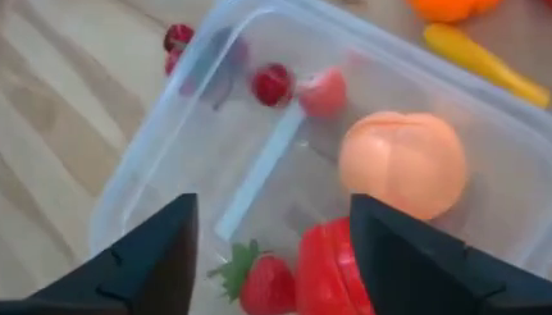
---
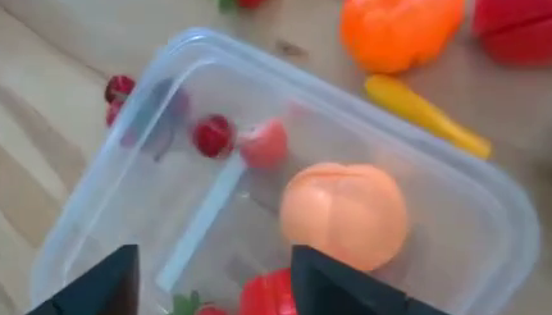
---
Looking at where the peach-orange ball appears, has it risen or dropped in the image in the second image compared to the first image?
dropped
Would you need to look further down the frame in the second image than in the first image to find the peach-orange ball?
yes
